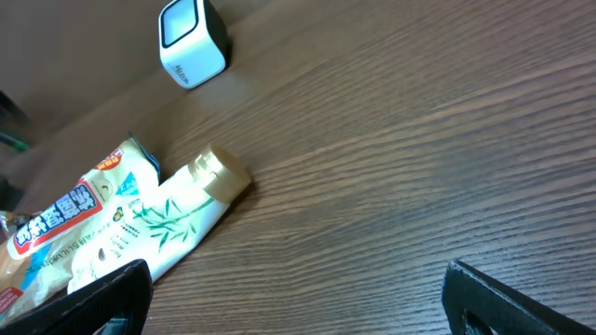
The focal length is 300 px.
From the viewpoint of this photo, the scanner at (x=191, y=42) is 41.6cm away.
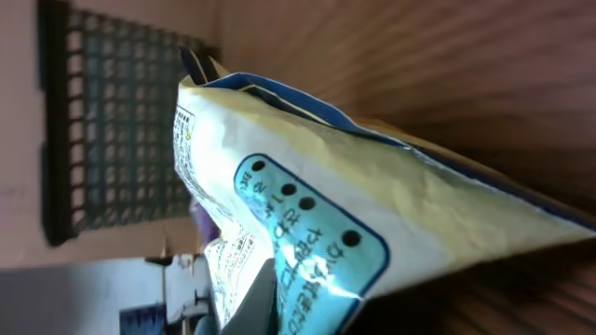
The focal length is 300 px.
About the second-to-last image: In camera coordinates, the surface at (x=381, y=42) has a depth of 29.5cm.
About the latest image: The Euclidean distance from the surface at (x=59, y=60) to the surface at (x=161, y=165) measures 22.3cm.
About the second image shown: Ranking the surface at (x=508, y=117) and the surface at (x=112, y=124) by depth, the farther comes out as the surface at (x=112, y=124).
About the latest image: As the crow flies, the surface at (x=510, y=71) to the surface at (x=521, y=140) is 1.9cm.
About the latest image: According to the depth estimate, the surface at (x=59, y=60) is 47.1cm from the camera.
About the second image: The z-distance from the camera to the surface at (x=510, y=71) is 8.0cm.
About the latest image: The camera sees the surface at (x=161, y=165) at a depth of 54.9cm.
